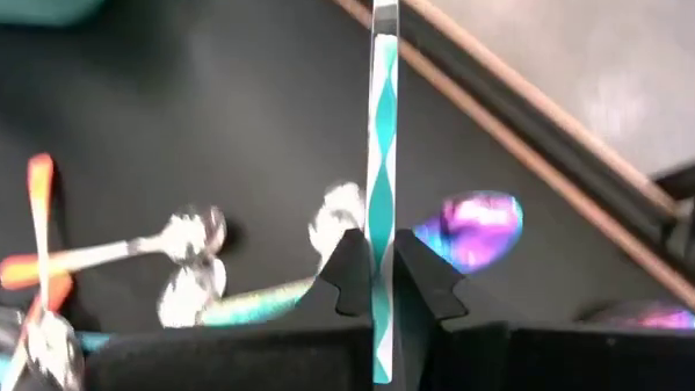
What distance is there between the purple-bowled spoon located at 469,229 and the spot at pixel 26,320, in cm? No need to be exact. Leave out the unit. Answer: 30
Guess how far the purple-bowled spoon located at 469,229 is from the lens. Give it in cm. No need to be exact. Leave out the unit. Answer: 23
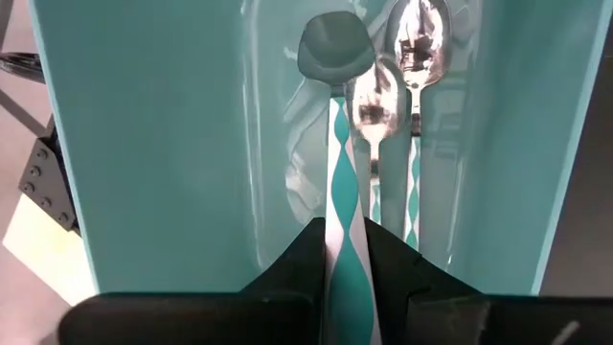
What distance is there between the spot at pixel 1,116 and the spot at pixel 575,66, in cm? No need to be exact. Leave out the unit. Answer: 42
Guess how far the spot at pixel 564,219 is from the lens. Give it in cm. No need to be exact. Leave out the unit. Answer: 19
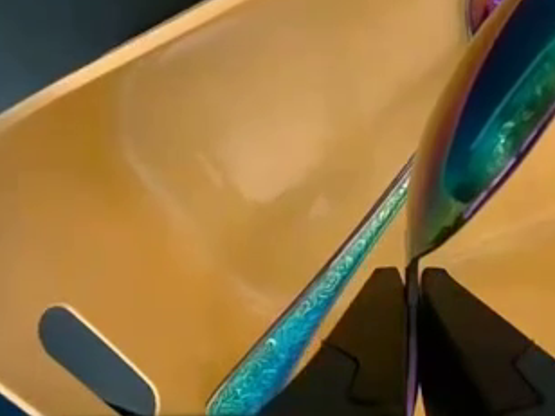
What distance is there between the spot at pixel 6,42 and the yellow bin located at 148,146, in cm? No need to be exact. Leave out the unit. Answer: 5
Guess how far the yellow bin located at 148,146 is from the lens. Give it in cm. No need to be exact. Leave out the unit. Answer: 19
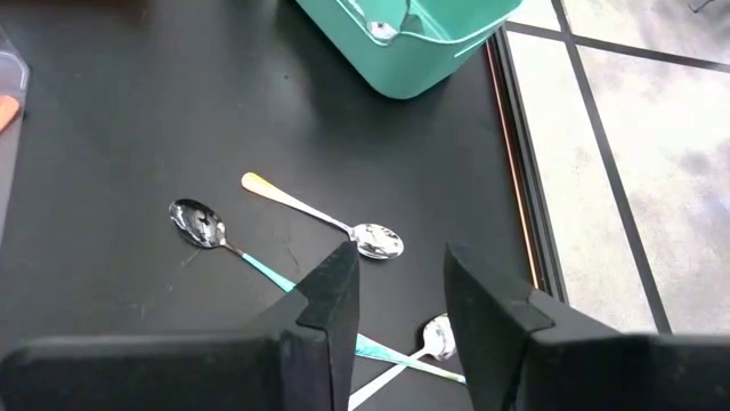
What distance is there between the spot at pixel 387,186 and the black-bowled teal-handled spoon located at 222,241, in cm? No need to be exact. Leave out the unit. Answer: 18
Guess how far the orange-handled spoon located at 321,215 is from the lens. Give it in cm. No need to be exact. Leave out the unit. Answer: 37
